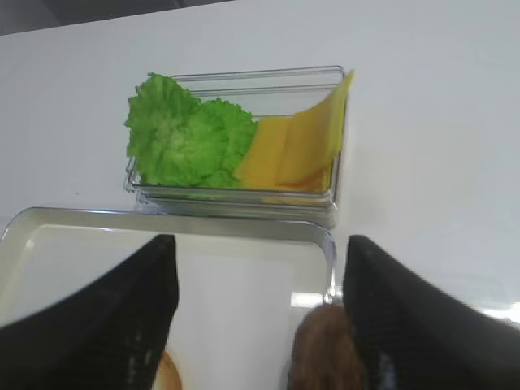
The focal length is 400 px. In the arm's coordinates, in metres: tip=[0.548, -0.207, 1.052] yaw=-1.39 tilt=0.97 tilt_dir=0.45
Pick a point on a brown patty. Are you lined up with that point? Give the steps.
Brown patty: at (325, 353)
Going straight down, the gripper lands at: (350, 345)
Error right in the picture ≈ -0.015 m
Error up in the picture ≈ -0.004 m
Picture right, in the arm's axes = (cos(yaw), sin(yaw)) = (cos(-1.39), sin(-1.39)) = (0.180, -0.984)
Picture up, in the arm's axes = (-sin(yaw), cos(yaw)) = (0.984, 0.180)
Move = error right × picture right + error up × picture up = -0.015 × (0.180, -0.984) + (-0.004) × (0.984, 0.180) = (-0.007, 0.014) m
Goal = tip + move = (0.548, -0.207) + (-0.007, 0.014) = (0.541, -0.193) m
Distance to move = √((-0.007)² + 0.014²) = 0.016 m
Lined up (within 0.02 m)? 0.016 < 0.02, so yes
